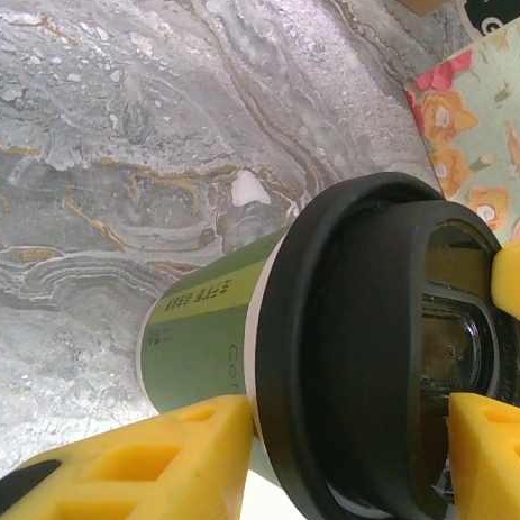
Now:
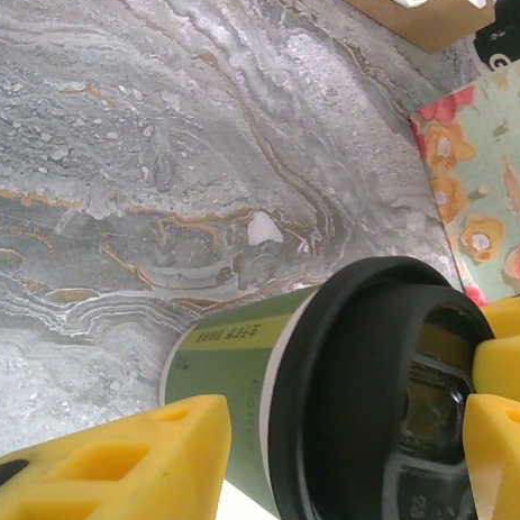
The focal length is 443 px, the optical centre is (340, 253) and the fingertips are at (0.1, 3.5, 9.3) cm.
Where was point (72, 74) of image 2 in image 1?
[24, 5]
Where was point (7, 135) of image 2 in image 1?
out of view
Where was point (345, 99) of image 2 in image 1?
[333, 56]
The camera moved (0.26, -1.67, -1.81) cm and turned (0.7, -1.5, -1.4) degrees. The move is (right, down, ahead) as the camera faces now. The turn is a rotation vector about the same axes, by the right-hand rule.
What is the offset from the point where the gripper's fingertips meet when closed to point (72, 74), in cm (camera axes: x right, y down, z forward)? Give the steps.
In image 1: (24, 5)
Lens distortion: small
Corrected for the turn = (24, 5) rotated by (-0.7, 1.5, 1.4) degrees = (49, 9)
Parallax in y = 9 - 74 = -65 px
Pixels from centre = 9 - 253 = -244 px
Depth = (focal length * move down - pixels from centre * move ahead) / parallax = (443 * (-1.67) - (-244) * (-1.81)) / (-65) = (-739.81 - 441.64) / (-65) = -1181.45 / (-65) = 18.2 cm
Right of the camera: about -11.2 cm
Down from the camera: about -7.5 cm
Offset = (right, down, depth) - fingertips = (-11.2, -7.5, 18.2) - (0.1, 3.5, 9.3) = (-11.3, -11.0, 8.9) cm
If I closed now, would that point be between the fingertips? no
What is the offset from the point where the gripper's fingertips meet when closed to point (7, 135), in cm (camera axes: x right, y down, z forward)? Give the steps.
In image 1: out of view, so can't triangulate
Estimated depth: about 16.1 cm
Right of the camera: about -12.3 cm
Down from the camera: about -4.4 cm
Offset = (right, down, depth) - fingertips = (-12.3, -4.4, 16.1) - (0.1, 3.5, 9.3) = (-12.4, -7.9, 6.8) cm
If I closed now, would that point be between the fingertips? no
